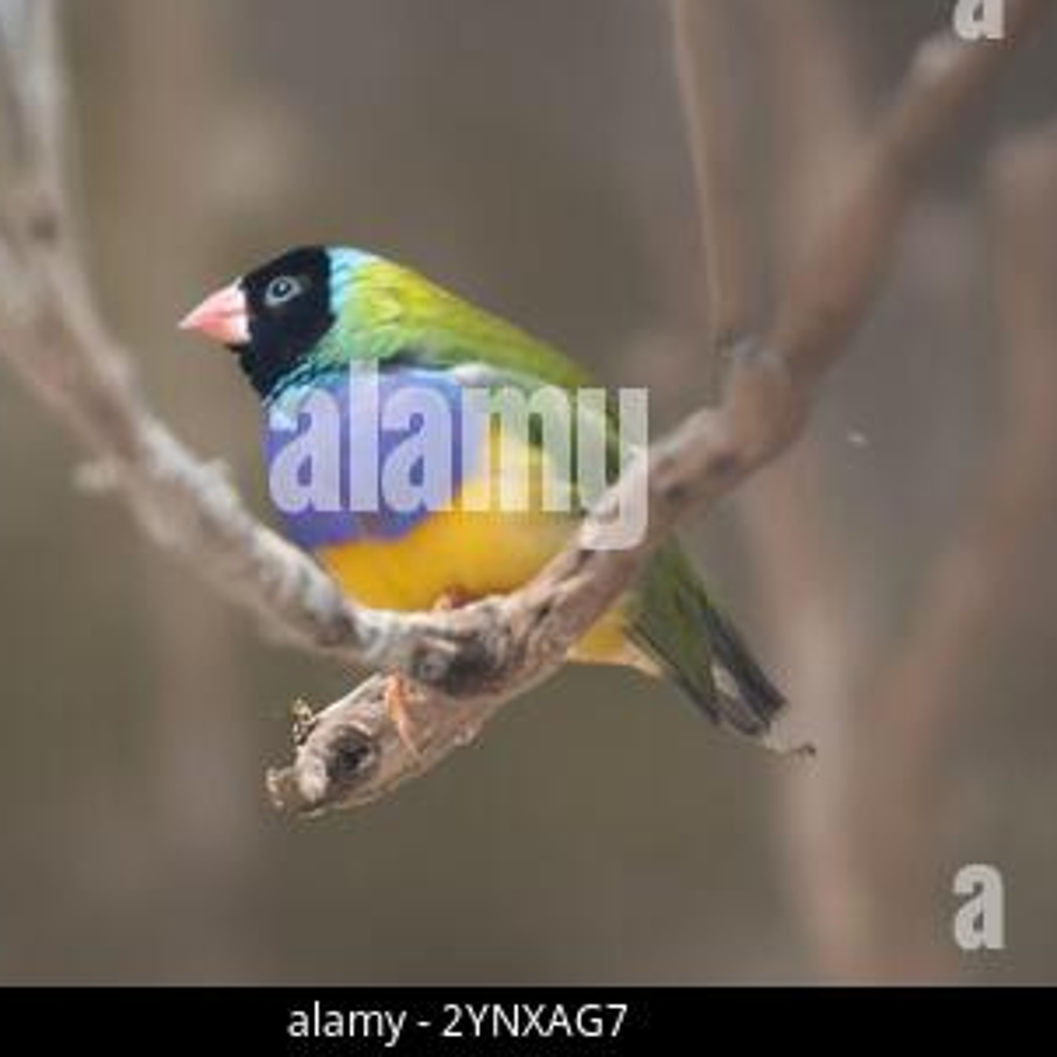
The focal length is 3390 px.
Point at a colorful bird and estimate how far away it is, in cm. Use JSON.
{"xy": [456, 484], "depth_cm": 55.7}
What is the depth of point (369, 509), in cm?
56.0
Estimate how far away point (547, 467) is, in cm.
55.7
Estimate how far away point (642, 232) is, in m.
0.736
